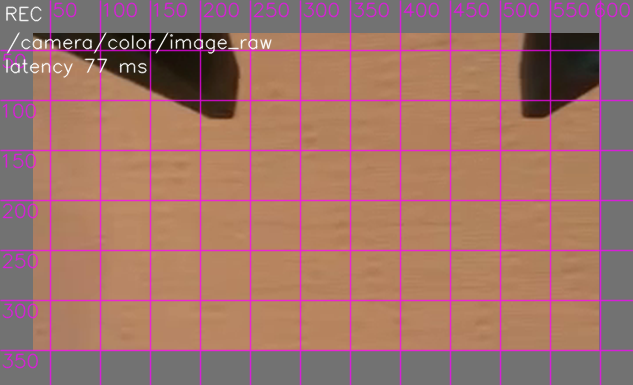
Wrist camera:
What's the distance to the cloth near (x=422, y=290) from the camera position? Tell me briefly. About 20.6 centimeters from the camera.
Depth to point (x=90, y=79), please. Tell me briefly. I'd say 24.0 centimeters.
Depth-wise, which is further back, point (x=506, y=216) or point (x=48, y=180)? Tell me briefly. Point (x=48, y=180) is deeper.
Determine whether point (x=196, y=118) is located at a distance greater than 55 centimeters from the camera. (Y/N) N
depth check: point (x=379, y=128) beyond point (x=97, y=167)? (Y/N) N
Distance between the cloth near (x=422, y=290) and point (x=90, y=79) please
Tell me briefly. Roughly 15.1 centimeters in a straight line.
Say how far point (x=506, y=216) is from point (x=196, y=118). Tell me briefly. roughly 12.1 centimeters
